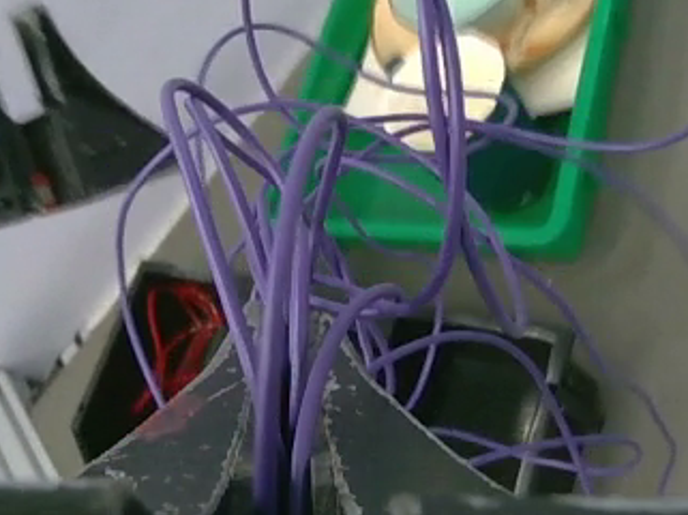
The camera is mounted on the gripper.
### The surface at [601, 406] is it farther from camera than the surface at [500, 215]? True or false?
false

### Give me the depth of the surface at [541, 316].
About 552 mm from the camera.

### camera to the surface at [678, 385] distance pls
Depth: 489 mm.

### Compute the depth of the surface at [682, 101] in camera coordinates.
Around 559 mm.

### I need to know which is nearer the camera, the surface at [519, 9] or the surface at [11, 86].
It looks like the surface at [519, 9] is nearer.

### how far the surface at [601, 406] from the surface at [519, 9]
Close to 284 mm.

